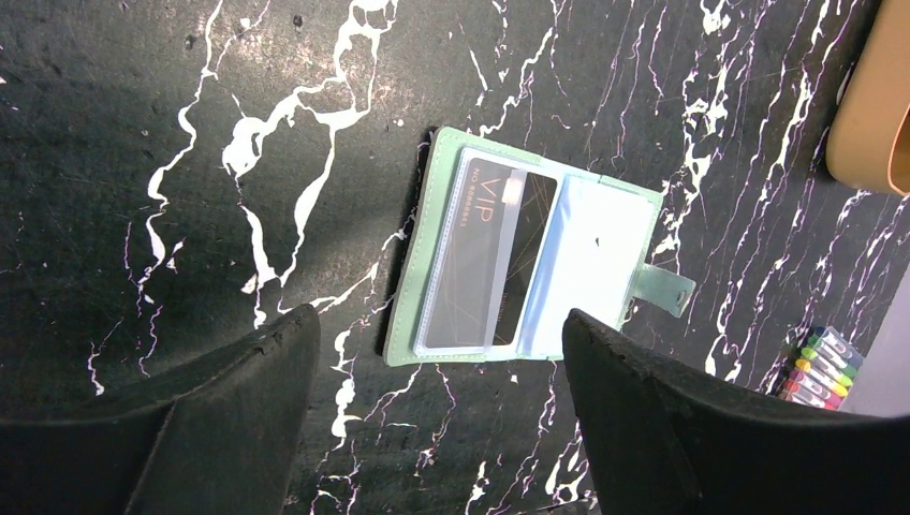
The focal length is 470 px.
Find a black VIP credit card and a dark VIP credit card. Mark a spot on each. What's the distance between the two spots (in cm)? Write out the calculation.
Black VIP credit card: pixel (536, 208), depth: about 21.7 cm
Dark VIP credit card: pixel (459, 315), depth: about 21.2 cm
Offset across the image: about 6.1 cm
Depth offset = 21.7 - 21.2 = 0.5 cm
Distance = sqrt(offset across the image^2 + depth offset^2) = sqrt(6.1^2 + 0.5^2) = 6.1 cm
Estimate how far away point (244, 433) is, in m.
0.095
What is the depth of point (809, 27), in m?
0.304
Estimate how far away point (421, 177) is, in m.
0.192
